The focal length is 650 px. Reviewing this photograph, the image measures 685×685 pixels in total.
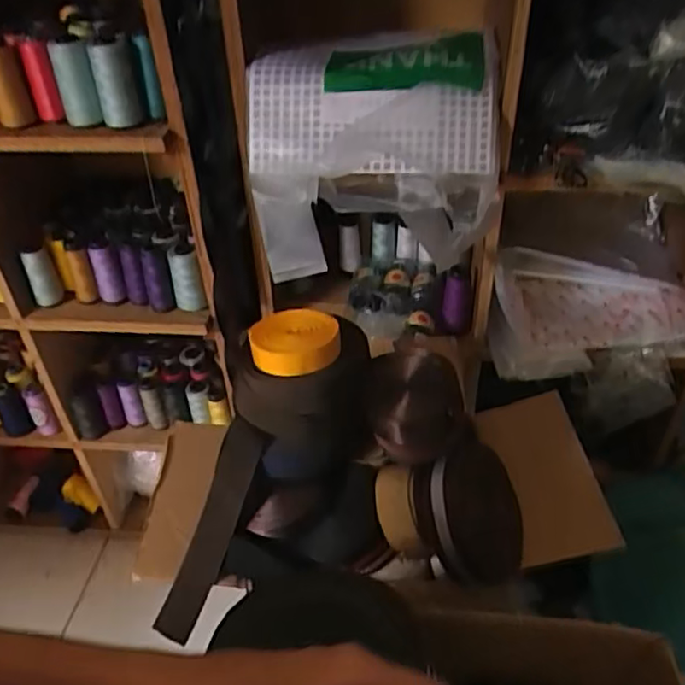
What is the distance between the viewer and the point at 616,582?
0.978m

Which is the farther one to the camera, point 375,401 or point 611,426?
point 611,426

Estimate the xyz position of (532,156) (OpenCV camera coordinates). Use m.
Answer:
(0.246, -0.240, 0.840)

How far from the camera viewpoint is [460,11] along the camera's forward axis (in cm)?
105.0

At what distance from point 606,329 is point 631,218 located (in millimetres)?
257

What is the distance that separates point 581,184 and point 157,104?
1.861 feet

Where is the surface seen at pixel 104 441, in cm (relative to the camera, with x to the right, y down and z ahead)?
(-47.2, 19.6, 129.0)

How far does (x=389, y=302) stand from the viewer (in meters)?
1.041

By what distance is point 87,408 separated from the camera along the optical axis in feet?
4.121

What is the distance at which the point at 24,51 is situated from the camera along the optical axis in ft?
2.659

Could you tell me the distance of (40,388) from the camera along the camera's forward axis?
1226 millimetres

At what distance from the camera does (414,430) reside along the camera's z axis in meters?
0.602

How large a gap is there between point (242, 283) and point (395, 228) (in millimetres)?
276

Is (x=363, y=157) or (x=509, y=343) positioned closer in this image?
(x=363, y=157)

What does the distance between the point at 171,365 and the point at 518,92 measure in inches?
33.03

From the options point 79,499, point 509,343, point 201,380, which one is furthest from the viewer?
point 79,499

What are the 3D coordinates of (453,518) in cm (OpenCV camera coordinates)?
(11.0, 17.4, 64.0)

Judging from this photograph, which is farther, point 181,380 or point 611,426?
point 181,380

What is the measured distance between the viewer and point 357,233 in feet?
3.737

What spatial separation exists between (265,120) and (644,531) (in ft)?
2.635

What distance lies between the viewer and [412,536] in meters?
0.655

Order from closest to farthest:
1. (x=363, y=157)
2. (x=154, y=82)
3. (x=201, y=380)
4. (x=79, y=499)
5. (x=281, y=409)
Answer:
(x=281, y=409), (x=363, y=157), (x=154, y=82), (x=201, y=380), (x=79, y=499)

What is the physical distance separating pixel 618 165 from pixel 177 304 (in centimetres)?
69.2
